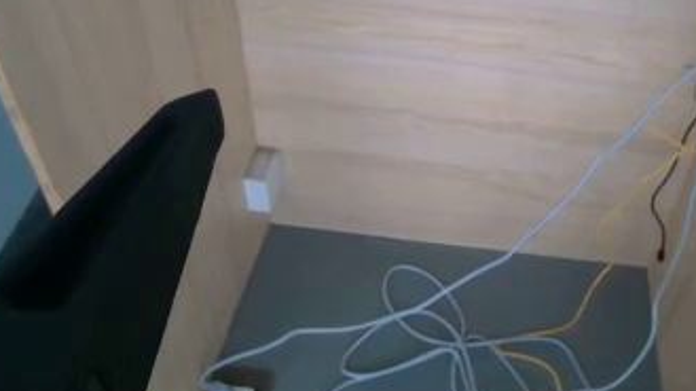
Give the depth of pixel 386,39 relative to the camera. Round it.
104cm
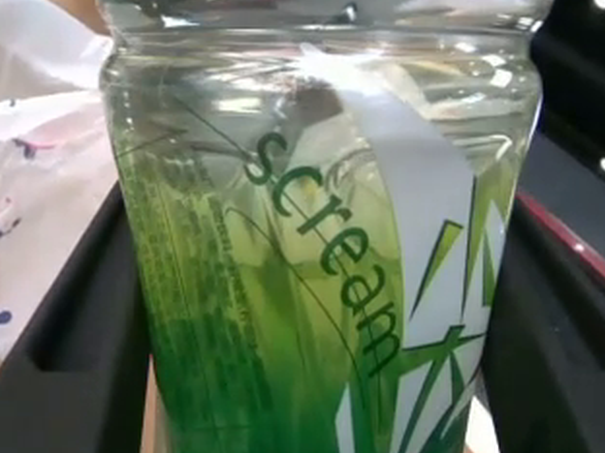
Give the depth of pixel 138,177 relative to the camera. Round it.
8cm
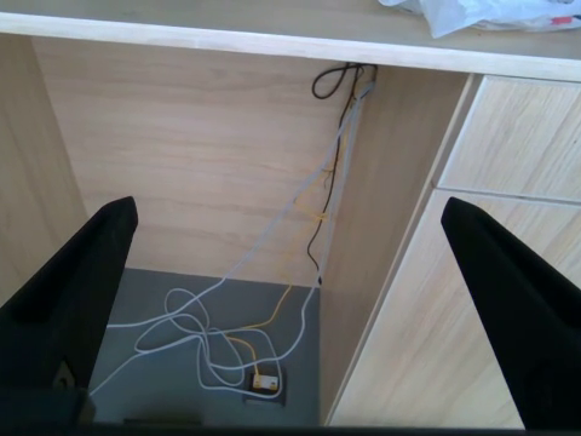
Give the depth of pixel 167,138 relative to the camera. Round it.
99cm
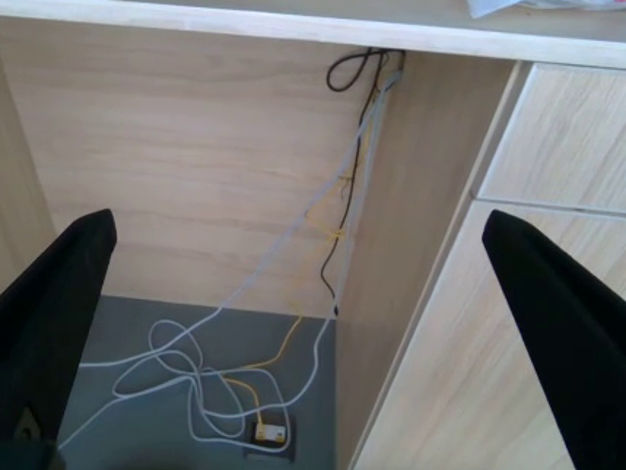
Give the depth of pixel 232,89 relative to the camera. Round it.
91cm
